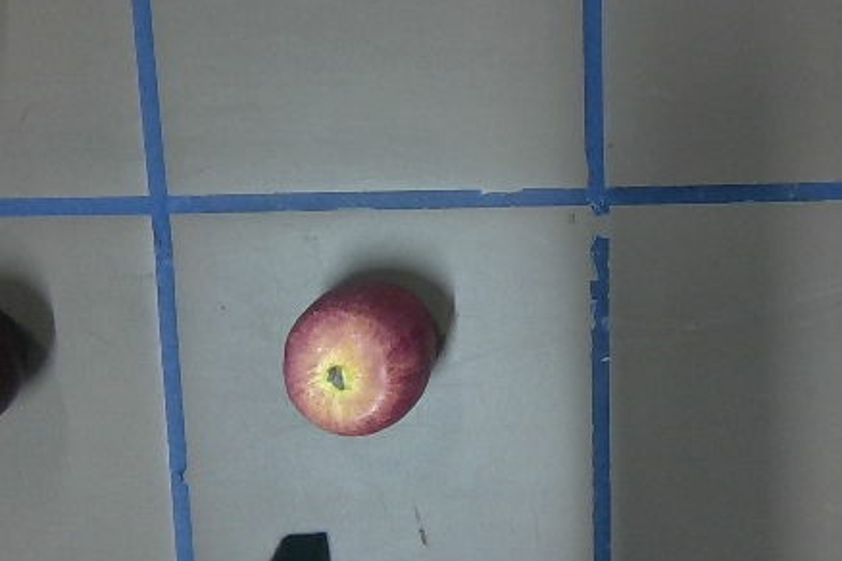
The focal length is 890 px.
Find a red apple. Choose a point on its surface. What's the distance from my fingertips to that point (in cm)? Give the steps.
Where the fingertips would meet: at (597, 547), depth ≈ 16.0 cm
Red apple: at (360, 360), depth ≈ 43.3 cm
Ahead = object depth − fingertip depth = 43.3 − 16.0 = 27.3 cm
Right of the fingertips ≈ -9.4 cm
Down from the fingertips ≈ 0.7 cm
Straight-line distance = √(ahead² + right² + down²) = √(27.3² + (-9.4)² + 0.7²) = 28.9 cm
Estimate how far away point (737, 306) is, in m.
0.489
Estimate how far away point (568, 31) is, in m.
0.470
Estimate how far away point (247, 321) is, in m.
0.497
